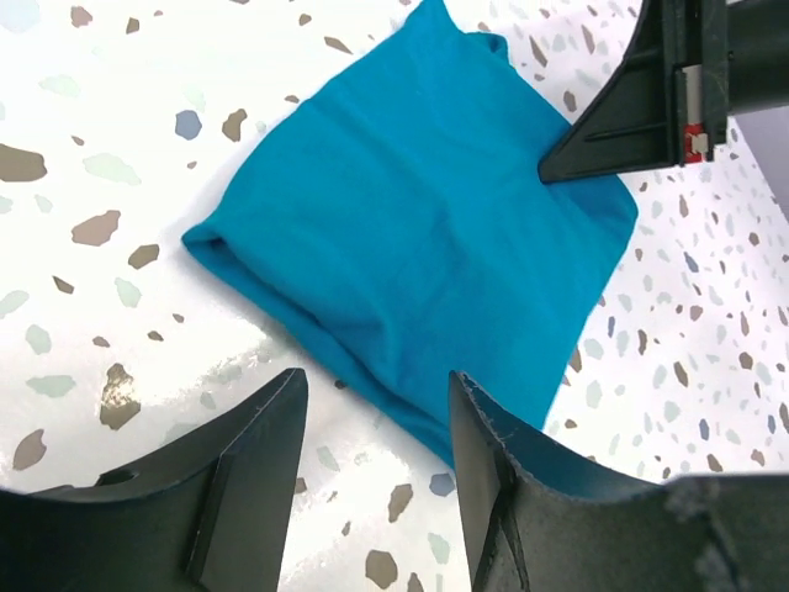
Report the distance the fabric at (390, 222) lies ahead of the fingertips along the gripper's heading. about 4.4 inches
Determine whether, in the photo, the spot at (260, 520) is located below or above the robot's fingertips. below
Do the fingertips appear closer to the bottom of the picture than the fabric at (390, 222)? yes
